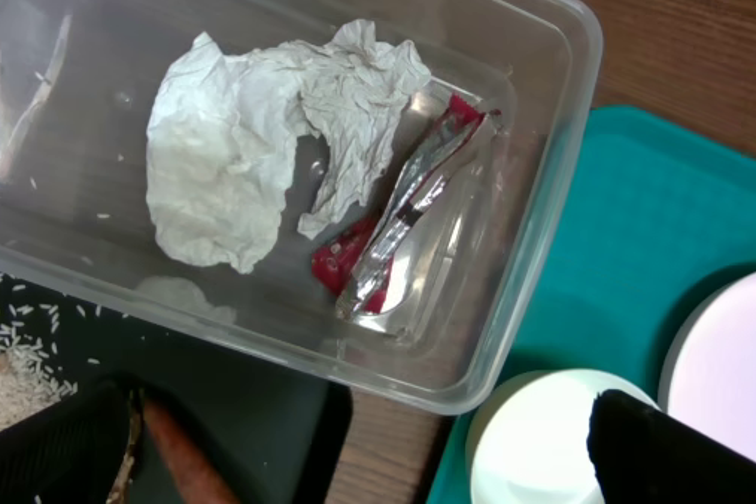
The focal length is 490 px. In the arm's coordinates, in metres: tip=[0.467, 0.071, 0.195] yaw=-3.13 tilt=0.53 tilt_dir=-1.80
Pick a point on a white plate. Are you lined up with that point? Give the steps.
White plate: pixel (749, 378)
Going straight down, the gripper lands at: (312, 311)
Gap right in the image ≈ 0.297 m
Gap up in the image ≈ -0.046 m
Image right, in the arm's axes = (cos(yaw), sin(yaw)) = (cos(-3.13), sin(-3.13)) = (-1.000, -0.012)
Image up, in the arm's axes = (-sin(yaw), cos(yaw)) = (0.012, -1.000)
Move = gap right × image right + gap up × image up = 0.297 × (-1.000, -0.012) + (-0.046) × (0.012, -1.000) = (-0.298, 0.042) m
Goal = tip + move = (0.467, 0.071) + (-0.298, 0.042) = (0.169, 0.113) m
Length of the move = √((-0.298)² + 0.042²) = 0.301 m
Lined up (within 0.02 m)? 0.301 ≥ 0.02, so no
